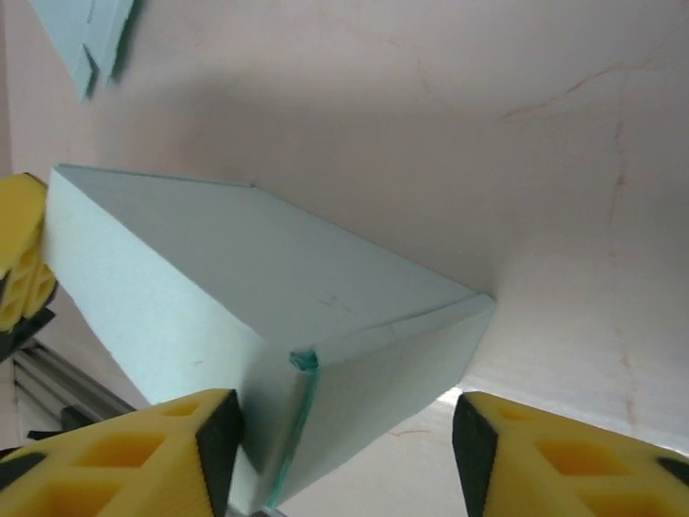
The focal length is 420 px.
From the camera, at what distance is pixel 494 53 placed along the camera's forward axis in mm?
154

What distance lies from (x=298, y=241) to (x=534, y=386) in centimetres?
10.2

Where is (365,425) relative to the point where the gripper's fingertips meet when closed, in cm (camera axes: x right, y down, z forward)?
(0.5, 1.2, 2.2)

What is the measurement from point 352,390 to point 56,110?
0.479m

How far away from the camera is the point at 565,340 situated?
14.6cm

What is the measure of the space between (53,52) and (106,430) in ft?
1.617

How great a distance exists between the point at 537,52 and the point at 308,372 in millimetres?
134

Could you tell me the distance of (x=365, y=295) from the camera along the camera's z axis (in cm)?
12.8

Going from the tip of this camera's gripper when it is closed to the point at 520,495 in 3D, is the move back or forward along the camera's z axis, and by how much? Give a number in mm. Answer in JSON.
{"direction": "back", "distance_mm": 34}

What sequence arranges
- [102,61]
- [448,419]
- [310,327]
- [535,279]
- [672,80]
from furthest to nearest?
1. [102,61]
2. [448,419]
3. [535,279]
4. [672,80]
5. [310,327]

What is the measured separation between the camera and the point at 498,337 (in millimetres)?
161

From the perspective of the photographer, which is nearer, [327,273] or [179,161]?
[327,273]

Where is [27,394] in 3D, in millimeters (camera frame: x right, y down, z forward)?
(-422, 183, 561)

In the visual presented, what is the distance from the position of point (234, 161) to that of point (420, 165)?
125 millimetres

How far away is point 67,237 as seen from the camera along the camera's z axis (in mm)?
153

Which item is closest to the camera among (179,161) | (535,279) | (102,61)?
(535,279)

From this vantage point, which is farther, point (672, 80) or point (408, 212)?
point (408, 212)

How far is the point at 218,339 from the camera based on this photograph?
0.098 meters

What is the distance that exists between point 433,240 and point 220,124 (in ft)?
0.523

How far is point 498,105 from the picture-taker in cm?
15.4

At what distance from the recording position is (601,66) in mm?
133

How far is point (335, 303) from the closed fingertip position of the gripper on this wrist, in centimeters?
3.1

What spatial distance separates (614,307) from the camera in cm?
13.6

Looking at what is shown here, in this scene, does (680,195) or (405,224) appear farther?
(405,224)

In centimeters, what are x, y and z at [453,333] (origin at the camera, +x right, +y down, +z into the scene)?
(3.5, 2.4, 13.5)

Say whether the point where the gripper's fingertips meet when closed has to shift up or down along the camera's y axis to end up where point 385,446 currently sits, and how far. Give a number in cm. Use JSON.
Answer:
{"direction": "down", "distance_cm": 5.5}

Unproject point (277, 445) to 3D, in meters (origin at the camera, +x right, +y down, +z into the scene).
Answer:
(-0.014, 0.039, 0.087)
